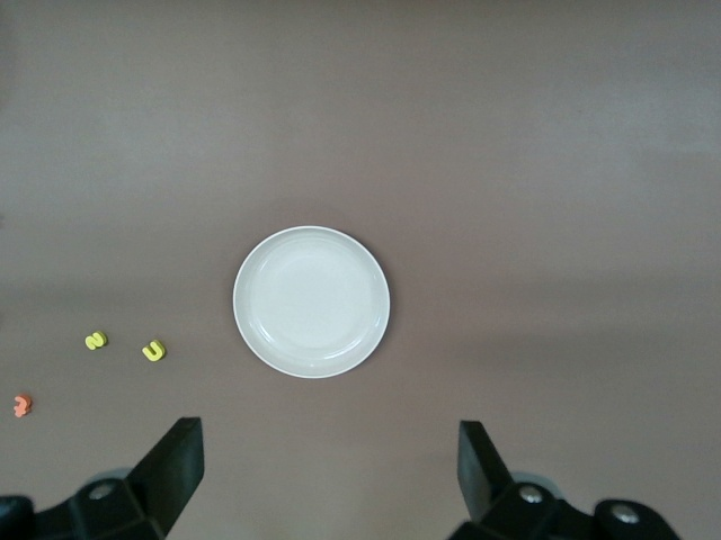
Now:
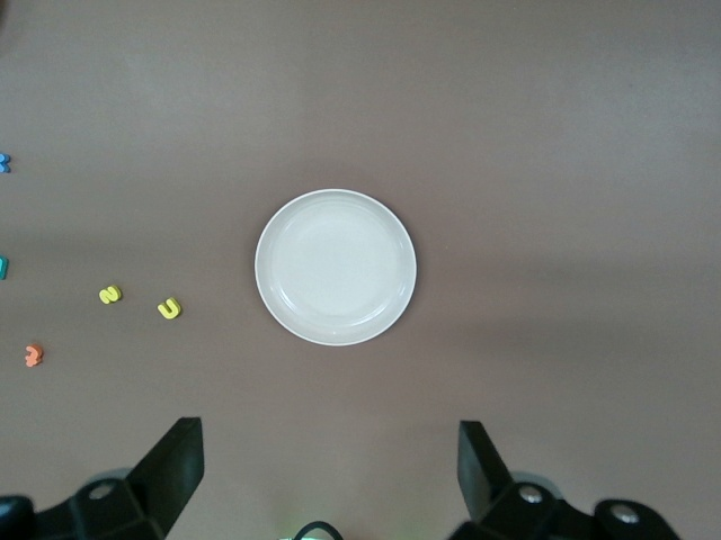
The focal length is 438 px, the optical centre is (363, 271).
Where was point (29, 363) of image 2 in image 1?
[18, 414]
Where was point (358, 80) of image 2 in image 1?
[322, 122]
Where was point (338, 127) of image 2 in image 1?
[306, 167]
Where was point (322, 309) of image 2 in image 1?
[302, 343]
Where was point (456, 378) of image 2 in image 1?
[439, 404]
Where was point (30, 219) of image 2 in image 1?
[17, 272]
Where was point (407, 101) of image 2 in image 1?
[369, 139]
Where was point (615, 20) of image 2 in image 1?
[558, 53]
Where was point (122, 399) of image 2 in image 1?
[111, 444]
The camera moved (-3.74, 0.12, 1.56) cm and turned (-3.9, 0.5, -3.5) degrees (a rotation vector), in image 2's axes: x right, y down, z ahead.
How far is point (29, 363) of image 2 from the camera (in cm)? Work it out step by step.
Match in image 1: (18, 414)
Lens distortion: small
With the camera's turn undone = (18, 414) rotated by (3.9, -0.5, 3.5) degrees = (11, 362)
Parallax in x = 11 - 29 = -18 px
Pixels from centre = 11 - 363 = -352 px
Depth = (focal length * move right - pixels from centre * move ahead) / parallax = (438 * (-3.74) - (-352) * 1.56) / (-18) = (-1638.12 - (-549.12)) / (-18) = -1089 / (-18) = 60.5 cm
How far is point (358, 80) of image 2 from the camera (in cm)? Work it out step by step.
Match in image 1: (322, 122)
Lens distortion: small
With the camera's turn undone = (322, 122) rotated by (3.9, -0.5, 3.5) degrees = (327, 85)
Parallax in x = 327 - 358 = -31 px
Pixels from centre = 327 - 363 = -36 px
Depth = (focal length * move right - pixels from centre * move ahead) / parallax = (438 * (-3.74) - (-36) * 1.56) / (-31) = (-1638.12 - (-56.16)) / (-31) = -1581.96 / (-31) = 51.0 cm
